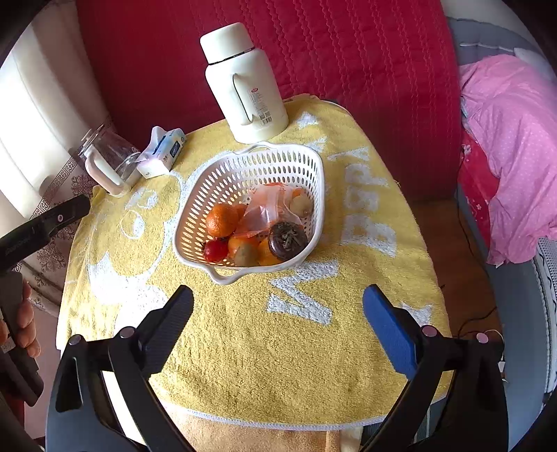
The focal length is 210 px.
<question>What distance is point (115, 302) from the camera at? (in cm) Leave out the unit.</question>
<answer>28.9</answer>
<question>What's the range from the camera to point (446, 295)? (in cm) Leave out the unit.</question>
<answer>69.6</answer>
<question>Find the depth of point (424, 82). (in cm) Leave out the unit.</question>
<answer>58.1</answer>
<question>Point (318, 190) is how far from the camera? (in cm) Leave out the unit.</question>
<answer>21.6</answer>
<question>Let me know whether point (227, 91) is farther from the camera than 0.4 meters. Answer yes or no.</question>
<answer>no</answer>
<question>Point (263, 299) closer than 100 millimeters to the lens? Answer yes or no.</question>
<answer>no</answer>
